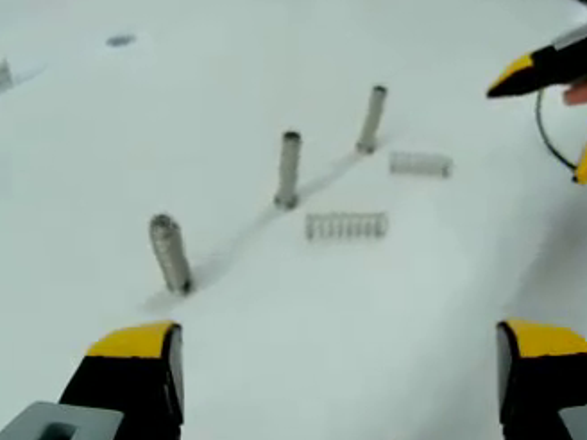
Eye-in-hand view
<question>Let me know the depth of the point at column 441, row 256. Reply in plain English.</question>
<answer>The point at column 441, row 256 is at a depth of 23.9 cm.</answer>
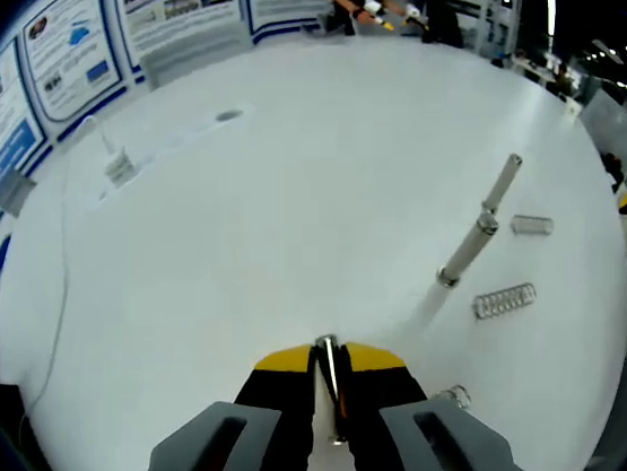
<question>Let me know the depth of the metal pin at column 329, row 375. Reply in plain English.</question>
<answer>The metal pin at column 329, row 375 is at a depth of 10.4 cm.</answer>
